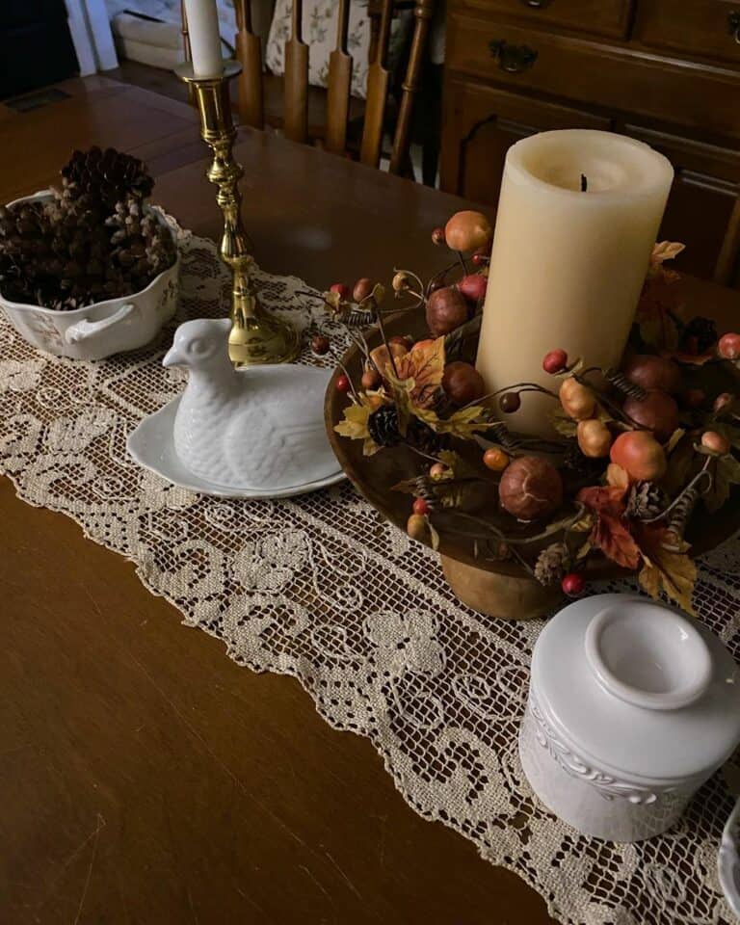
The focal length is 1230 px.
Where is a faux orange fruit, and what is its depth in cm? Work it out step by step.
Location: (639, 455)
Edges: (616, 439), (665, 473)
Span in pixels = sqrt((665 - 616)^2 + (473 - 439)^2) = 60 px
Actual span ≈ 2.7 cm
Distance = focal length * actual span / span in pixels = 1230 * 2.7 / 60 = 55.4 cm
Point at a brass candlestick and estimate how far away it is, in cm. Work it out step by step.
Location: (234, 240)
Edges: (191, 64), (263, 361)
Span in pixels = sqrt((263 - 191)^2 + (361 - 64)^2) = 306 px
Actual span ≈ 19.9 cm
Distance = focal length * actual span / span in pixels = 1230 * 19.9 / 306 = 80.0 cm
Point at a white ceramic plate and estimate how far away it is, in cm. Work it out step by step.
Location: (172, 470)
Edges: (128, 437), (334, 484)
Span in pixels = sqrt((334 - 128)^2 + (484 - 437)^2) = 211 px
Actual span ≈ 12.8 cm
Distance = focal length * actual span / span in pixels = 1230 * 12.8 / 211 = 74.6 cm
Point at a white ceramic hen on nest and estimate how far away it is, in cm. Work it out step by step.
Location: (238, 424)
Edges: (169, 403), (338, 464)
Span in pixels = sqrt((338 - 169)^2 + (464 - 403)^2) = 180 px
Actual span ≈ 10.5 cm
Distance = focal length * actual span / span in pixels = 1230 * 10.5 / 180 = 71.8 cm
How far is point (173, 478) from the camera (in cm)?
72.9
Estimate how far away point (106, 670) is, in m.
0.651
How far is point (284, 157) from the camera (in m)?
1.083
